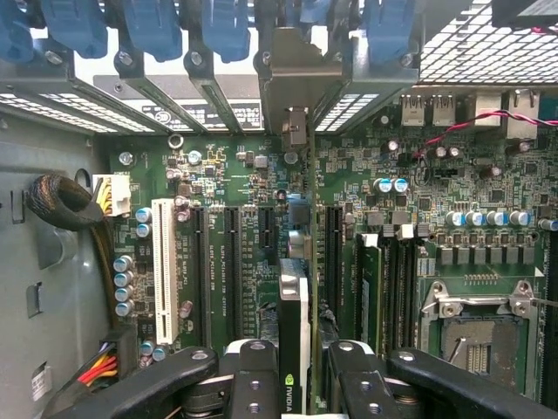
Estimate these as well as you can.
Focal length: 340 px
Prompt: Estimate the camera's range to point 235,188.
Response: Around 21.0 cm.

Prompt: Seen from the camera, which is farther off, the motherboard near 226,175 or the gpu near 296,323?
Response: The motherboard is the more distant one.

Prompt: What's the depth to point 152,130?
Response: Somewhere near 19.1 cm.

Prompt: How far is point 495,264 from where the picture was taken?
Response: About 21.6 cm from the camera.

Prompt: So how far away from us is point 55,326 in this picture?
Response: Roughly 16.7 cm from the viewpoint.

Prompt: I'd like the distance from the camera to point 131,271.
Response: Looks like 21.1 cm.

